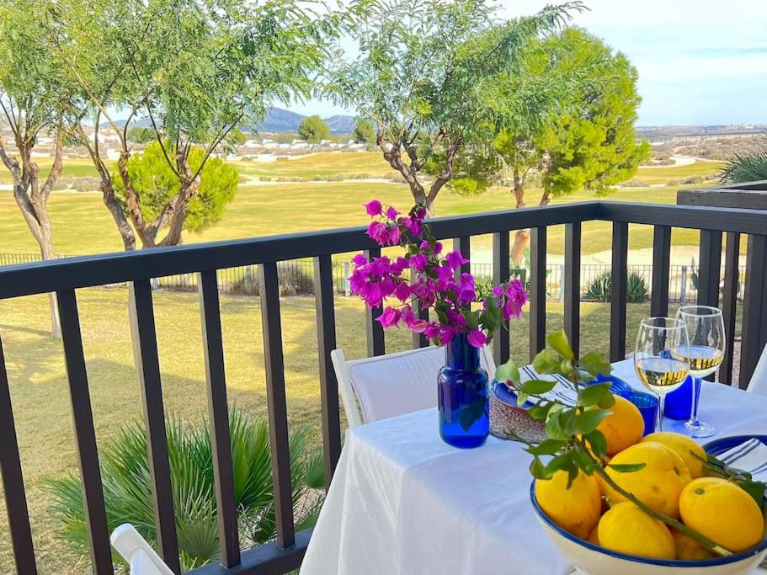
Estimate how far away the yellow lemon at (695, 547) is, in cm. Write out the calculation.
Edge pixels: (671, 530), (714, 557)
True size ≈ 4.2 cm
Apparent size = √((714 - 671)² + (557 - 530)²) = 51 px
Focal length ≈ 730 px
Depth = focal length × true size / apparent size = 730 × 4.2 / 51 = 60.1 cm
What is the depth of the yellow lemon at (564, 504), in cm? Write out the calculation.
Edge pixels: (536, 502), (602, 502)
True size ≈ 5.9 cm
Apparent size = 602 - 536 = 66 px
Depth = focal length × true size / apparent size = 730 × 5.9 / 66 = 65.3 cm
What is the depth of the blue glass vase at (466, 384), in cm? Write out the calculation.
Edge pixels: (462, 333), (465, 449)
True size ≈ 16.5 cm
Apparent size = √((465 - 462)² + (449 - 333)²) = 116 px
Depth = focal length × true size / apparent size = 730 × 16.5 / 116 = 103.8 cm
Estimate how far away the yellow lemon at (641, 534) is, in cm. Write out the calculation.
Edge pixels: (596, 528), (675, 544)
True size ≈ 6.7 cm
Apparent size = √((675 - 596)² + (544 - 528)²) = 81 px
Depth = focal length × true size / apparent size = 730 × 6.7 / 81 = 60.4 cm
